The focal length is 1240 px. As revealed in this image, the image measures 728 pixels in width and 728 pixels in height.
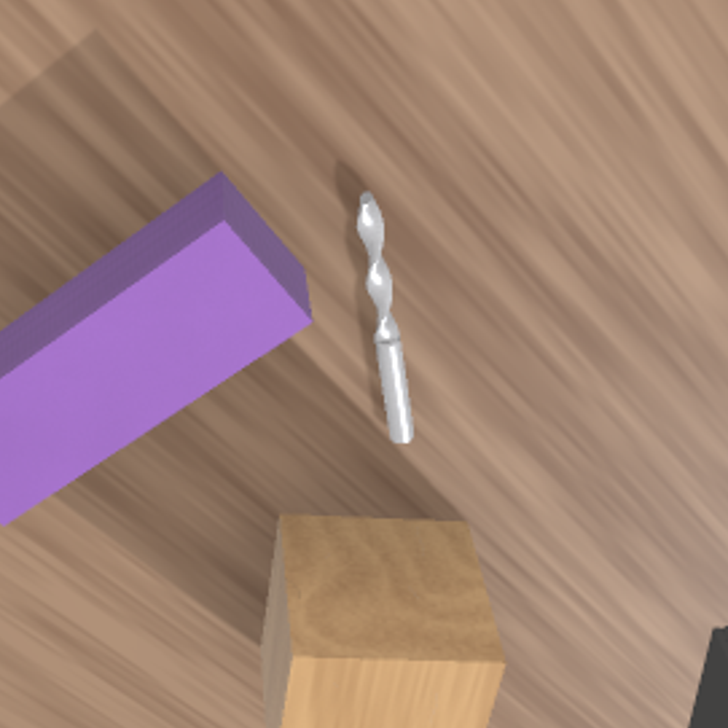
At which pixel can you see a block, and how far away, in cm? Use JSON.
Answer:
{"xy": [114, 353], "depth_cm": 25.7}

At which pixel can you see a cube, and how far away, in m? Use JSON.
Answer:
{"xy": [377, 659], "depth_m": 0.279}

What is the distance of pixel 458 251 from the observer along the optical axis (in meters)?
0.280

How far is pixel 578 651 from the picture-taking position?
0.357 m

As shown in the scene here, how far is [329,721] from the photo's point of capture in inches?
11.36

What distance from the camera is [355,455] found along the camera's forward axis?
308 mm

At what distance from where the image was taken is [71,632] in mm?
331
